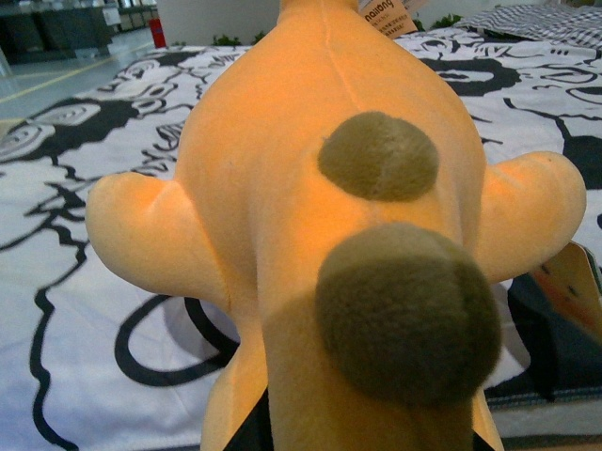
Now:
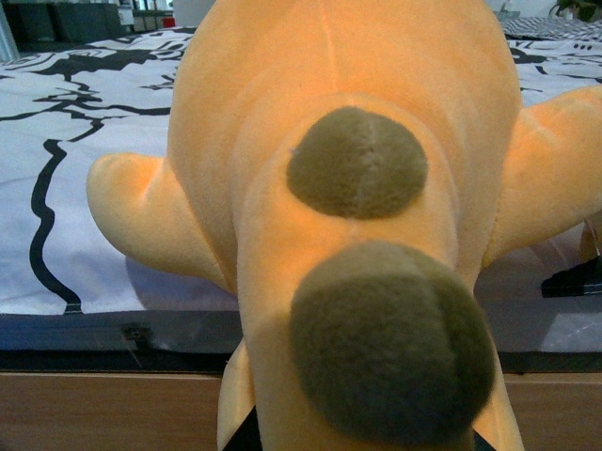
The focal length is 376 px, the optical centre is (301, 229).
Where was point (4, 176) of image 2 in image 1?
[3, 343]
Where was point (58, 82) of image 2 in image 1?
[46, 171]
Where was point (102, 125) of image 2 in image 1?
[86, 253]
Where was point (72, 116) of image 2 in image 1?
[61, 240]
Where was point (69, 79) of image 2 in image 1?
[56, 162]
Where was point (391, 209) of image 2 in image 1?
moved
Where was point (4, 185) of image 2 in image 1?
[4, 355]
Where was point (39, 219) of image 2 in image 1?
[37, 390]
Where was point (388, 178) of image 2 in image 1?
moved
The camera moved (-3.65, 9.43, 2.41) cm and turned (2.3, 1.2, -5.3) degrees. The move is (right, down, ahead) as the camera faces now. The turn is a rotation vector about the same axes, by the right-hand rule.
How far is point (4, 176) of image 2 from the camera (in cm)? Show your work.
Match in image 1: (3, 343)
Lens distortion: small
Corrected for the turn = (3, 343) rotated by (-2.3, -1.2, 5.3) degrees = (-24, 332)
Disparity in y = 332 − 176 = 156 px
Pixels from centre = 332 − 229 = 103 px
Depth = (focal length × move down − pixels from centre × move ahead) / disparity = (376 × 9.43 − 103 × 2.41) / 156 = (3545.68 − 248.23) / 156 = 3297.45 / 156 = 21.1 cm
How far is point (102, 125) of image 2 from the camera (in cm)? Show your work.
Match in image 1: (86, 253)
Lens distortion: small
Corrected for the turn = (86, 253) rotated by (-2.3, -1.2, 5.3) degrees = (73, 248)
Disparity in y = 248 − 125 = 123 px
Pixels from centre = 248 − 229 = 19 px
Depth = (focal length × move down − pixels from centre × move ahead) / disparity = (376 × 9.43 − 19 × 2.41) / 123 = (3545.68 − 45.79) / 123 = 3499.89 / 123 = 28.5 cm
